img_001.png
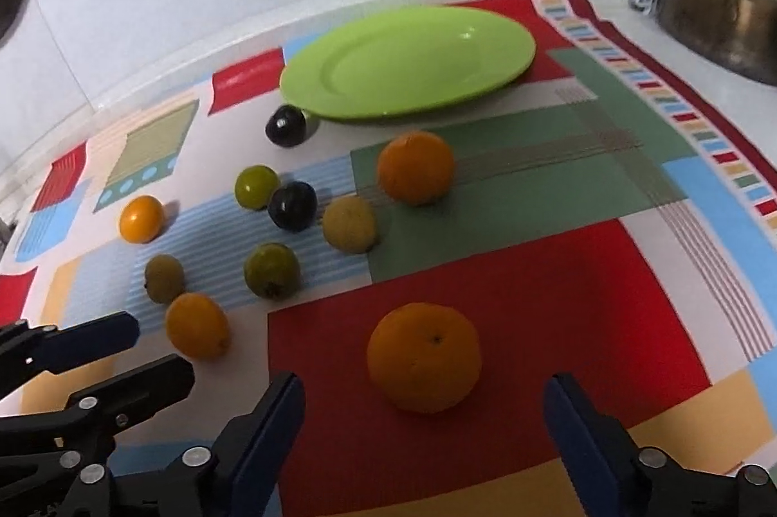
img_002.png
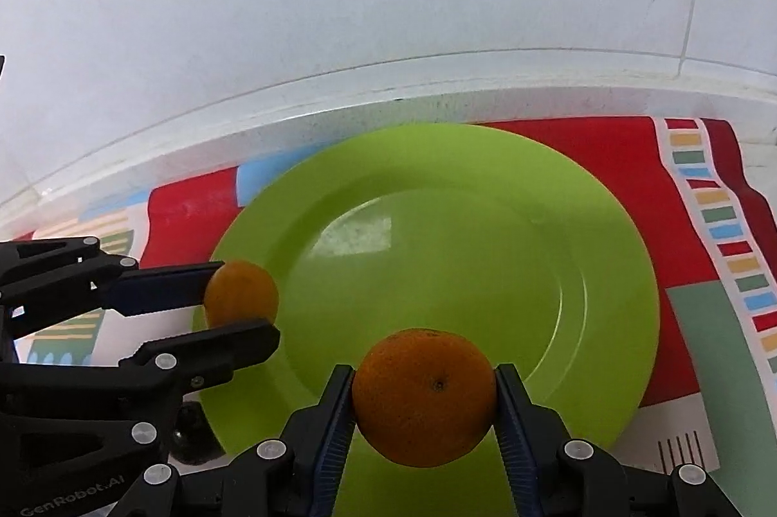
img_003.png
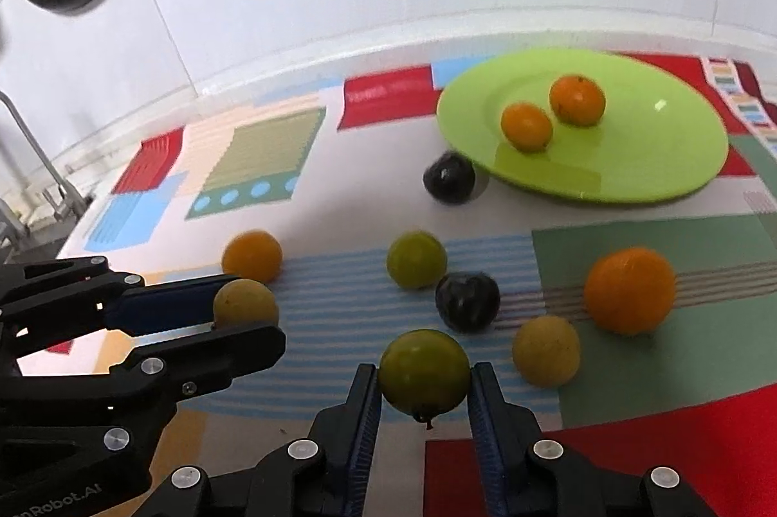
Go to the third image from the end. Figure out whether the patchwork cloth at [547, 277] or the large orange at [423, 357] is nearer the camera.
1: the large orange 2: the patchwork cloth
1
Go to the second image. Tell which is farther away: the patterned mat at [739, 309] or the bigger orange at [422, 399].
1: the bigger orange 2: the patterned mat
2
